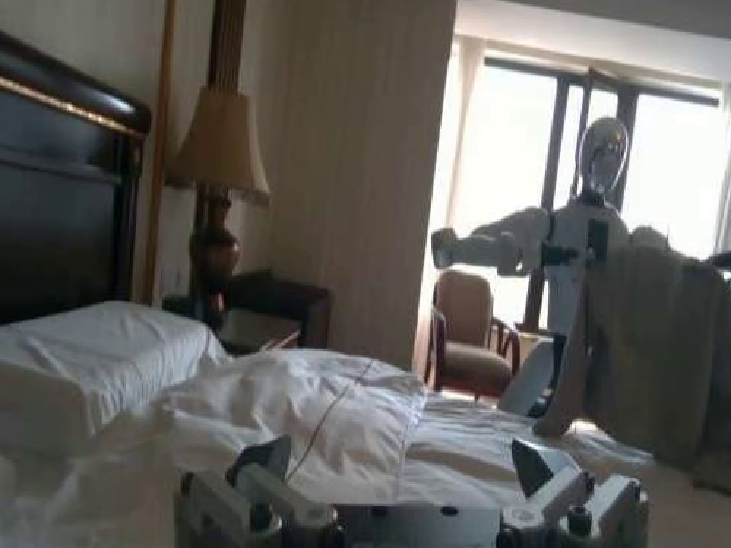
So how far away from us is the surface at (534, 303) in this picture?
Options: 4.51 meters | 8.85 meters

4.51 meters

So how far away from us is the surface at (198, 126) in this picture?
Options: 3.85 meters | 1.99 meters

1.99 meters

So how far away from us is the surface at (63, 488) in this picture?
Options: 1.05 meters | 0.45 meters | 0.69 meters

0.69 meters

